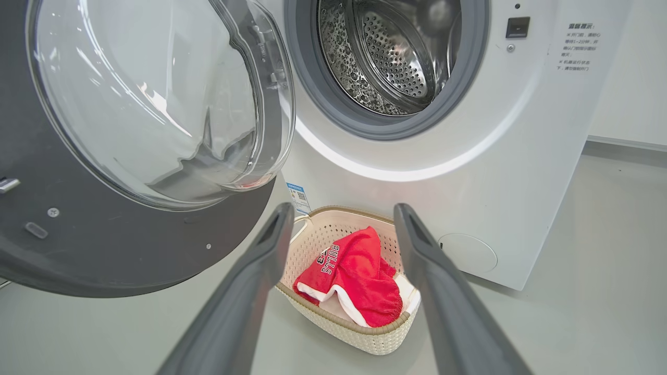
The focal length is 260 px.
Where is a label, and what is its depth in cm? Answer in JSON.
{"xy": [577, 52], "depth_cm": 23.2}
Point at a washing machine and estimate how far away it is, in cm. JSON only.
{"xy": [413, 102], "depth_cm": 39.3}
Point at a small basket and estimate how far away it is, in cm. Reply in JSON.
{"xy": [332, 222], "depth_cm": 58.7}
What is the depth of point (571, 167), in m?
0.291
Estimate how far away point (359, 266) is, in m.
0.453
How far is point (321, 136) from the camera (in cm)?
53.7
